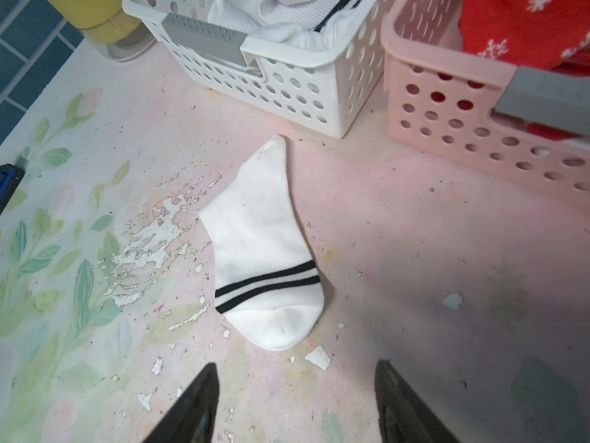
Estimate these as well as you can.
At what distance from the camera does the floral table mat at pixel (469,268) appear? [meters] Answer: The camera is 0.167 meters from the floral table mat at pixel (469,268).
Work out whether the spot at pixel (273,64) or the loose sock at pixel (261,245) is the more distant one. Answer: The loose sock at pixel (261,245), I'd say.
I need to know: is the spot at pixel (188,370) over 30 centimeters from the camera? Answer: No.
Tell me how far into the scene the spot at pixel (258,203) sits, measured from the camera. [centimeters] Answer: It's about 21.3 centimeters away.
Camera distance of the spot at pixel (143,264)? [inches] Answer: Looks like 8.9 inches.
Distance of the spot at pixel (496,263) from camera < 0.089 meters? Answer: No.
